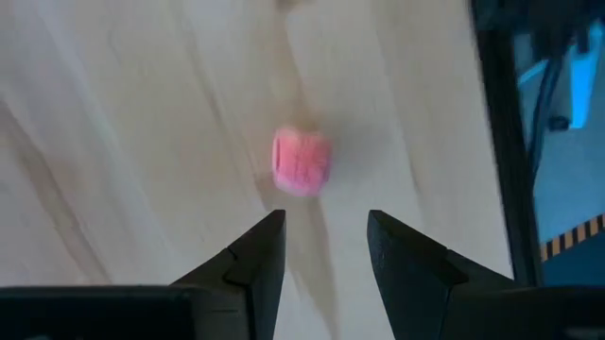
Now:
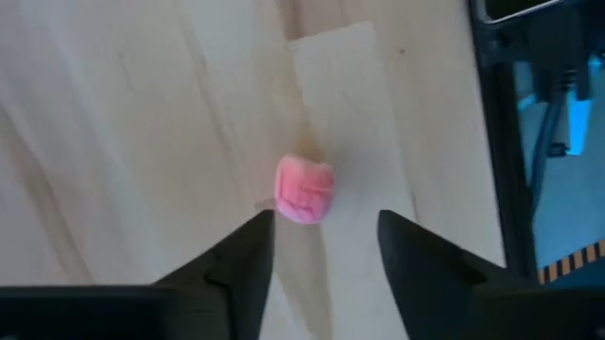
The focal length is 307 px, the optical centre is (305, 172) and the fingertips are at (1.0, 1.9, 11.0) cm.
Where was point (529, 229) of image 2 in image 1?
[530, 197]
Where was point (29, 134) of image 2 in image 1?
[23, 115]
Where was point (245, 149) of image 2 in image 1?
[239, 121]
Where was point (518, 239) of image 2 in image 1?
[519, 209]
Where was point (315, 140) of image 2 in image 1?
[311, 111]
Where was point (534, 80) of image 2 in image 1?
[532, 39]
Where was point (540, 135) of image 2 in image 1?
[539, 100]
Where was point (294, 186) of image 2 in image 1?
[290, 156]
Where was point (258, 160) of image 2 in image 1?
[253, 132]
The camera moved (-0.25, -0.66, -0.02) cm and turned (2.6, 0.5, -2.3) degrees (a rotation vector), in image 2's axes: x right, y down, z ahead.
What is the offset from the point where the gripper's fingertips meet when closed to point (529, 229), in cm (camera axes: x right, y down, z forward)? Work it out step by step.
Match in image 1: (530, 197)
Lens distortion: small
With the camera's turn undone = (530, 197) rotated by (-2.6, -0.5, 2.3) degrees = (526, 220)
Disparity in y = 220 - 229 = -9 px, too small to triangulate
Depth ≈ 18.8 cm
Right of the camera ≈ 14.0 cm
Down from the camera ≈ 3.5 cm
Offset = (right, down, depth) - fingertips = (14.0, 3.5, 18.8) - (1.0, 1.9, 11.0) = (13.0, 1.6, 7.8) cm
Between the fingers? no
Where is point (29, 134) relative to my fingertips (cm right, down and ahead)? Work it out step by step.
Match in image 1: (23, 115)
Lens distortion: small, but the point shifts too little to triangulate reliably
Depth ≈ 13.3 cm
Right of the camera ≈ -12.1 cm
Down from the camera ≈ -1.7 cm
Offset = (right, down, depth) - fingertips = (-12.1, -1.7, 13.3) - (1.0, 1.9, 11.0) = (-13.1, -3.6, 2.3) cm
Between the fingers? no
